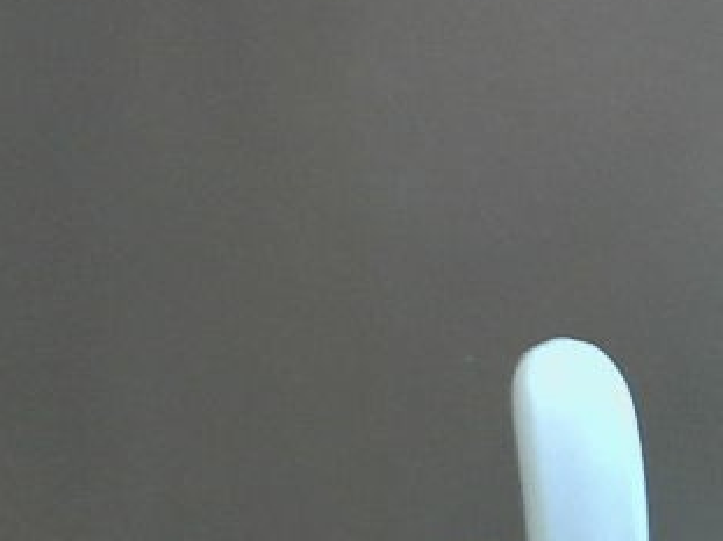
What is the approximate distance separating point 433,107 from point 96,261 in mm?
88

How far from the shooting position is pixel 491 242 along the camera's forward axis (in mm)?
247

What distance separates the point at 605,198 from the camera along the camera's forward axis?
0.797 ft

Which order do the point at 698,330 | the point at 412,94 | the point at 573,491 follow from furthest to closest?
the point at 412,94
the point at 698,330
the point at 573,491

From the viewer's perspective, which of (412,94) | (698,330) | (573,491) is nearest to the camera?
(573,491)

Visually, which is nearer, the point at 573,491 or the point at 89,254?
the point at 573,491

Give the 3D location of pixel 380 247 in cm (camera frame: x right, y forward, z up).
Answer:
(0.4, 25.3, 0.5)

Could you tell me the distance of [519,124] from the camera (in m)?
0.249

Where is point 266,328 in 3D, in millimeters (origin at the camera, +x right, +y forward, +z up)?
(-22, 256, -13)

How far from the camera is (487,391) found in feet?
0.799

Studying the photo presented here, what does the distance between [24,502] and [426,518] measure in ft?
0.304

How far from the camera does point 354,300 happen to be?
0.828 feet

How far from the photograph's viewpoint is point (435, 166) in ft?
0.827

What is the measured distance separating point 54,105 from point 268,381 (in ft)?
0.287

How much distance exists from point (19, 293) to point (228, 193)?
55 millimetres

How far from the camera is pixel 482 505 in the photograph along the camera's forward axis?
0.241 metres

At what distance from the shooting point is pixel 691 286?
9.32 inches

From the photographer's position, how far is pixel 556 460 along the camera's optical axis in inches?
5.76

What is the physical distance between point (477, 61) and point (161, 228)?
3.35 inches

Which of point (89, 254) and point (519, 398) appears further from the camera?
point (89, 254)

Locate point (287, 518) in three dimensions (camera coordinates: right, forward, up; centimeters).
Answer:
(-1.6, 24.9, -5.5)

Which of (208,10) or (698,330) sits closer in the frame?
(698,330)
